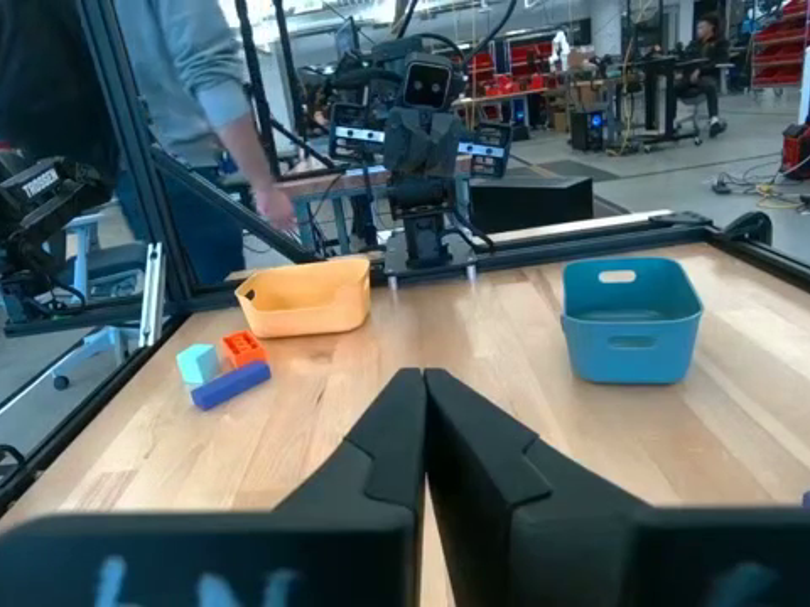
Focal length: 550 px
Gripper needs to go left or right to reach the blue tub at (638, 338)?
right

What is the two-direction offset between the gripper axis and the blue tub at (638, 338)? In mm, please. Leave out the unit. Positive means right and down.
(187, 116)

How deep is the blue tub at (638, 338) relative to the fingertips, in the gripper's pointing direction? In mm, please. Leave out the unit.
279

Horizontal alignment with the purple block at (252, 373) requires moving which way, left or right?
left

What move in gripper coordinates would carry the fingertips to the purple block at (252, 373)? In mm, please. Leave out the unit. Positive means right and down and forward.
(-133, 200, 379)

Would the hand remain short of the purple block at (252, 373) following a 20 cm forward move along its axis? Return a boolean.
True

